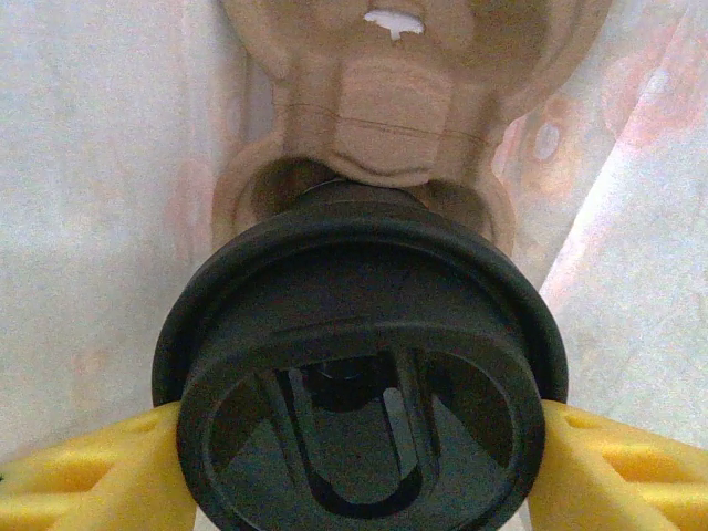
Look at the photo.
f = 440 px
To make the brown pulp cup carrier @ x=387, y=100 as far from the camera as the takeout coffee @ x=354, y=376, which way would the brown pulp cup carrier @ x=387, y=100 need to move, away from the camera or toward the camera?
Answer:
toward the camera
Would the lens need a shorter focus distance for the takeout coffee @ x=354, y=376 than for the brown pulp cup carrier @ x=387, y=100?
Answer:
yes
